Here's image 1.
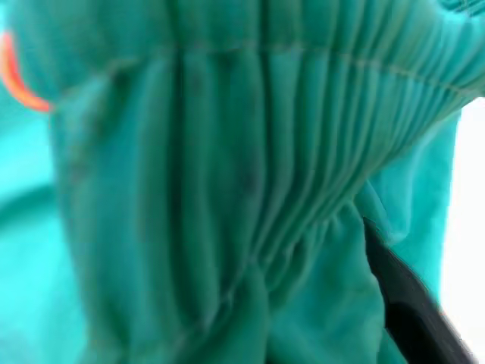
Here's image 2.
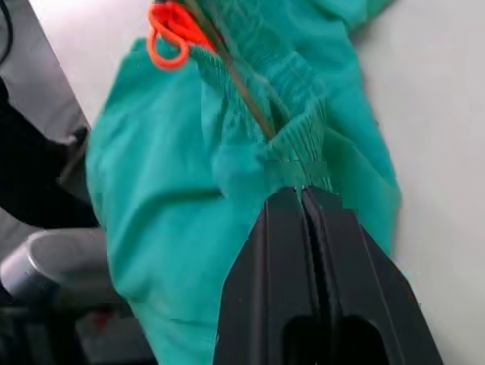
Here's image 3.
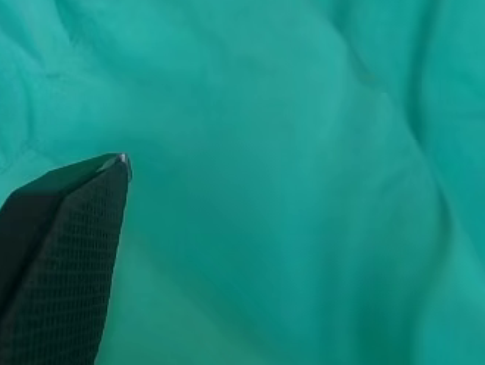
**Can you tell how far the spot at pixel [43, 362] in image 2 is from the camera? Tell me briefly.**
0.328 m, roughly.

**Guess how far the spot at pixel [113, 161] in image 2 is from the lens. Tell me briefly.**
About 0.229 m.

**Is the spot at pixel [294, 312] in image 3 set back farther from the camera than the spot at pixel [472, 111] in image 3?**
No.

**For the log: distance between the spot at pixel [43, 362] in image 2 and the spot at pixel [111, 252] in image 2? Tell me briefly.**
It's about 0.180 m.

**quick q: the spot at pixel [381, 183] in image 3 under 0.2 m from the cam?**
Yes.

